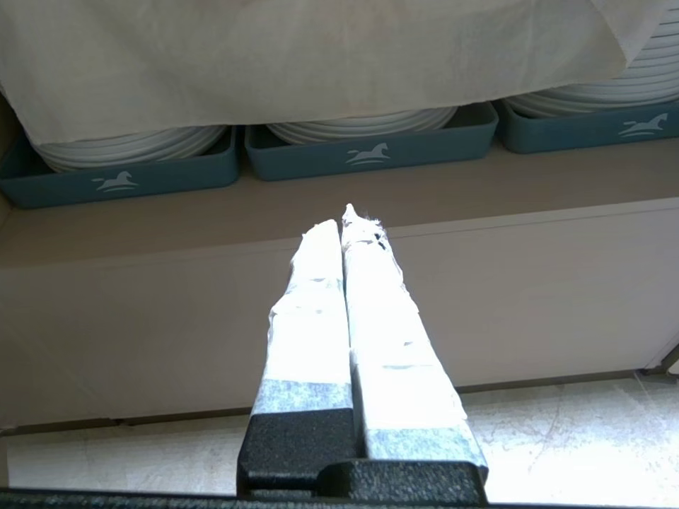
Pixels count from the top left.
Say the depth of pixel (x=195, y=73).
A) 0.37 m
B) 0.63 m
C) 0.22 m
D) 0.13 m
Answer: A
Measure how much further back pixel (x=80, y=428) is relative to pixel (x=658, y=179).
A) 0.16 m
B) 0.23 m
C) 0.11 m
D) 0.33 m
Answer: B
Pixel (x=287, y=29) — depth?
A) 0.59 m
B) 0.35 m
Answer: B
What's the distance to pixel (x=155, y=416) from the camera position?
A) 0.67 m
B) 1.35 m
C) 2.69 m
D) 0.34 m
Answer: A
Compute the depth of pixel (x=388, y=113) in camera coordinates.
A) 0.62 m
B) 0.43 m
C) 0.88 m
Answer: B
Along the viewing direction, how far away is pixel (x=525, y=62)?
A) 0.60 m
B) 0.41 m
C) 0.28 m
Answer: B
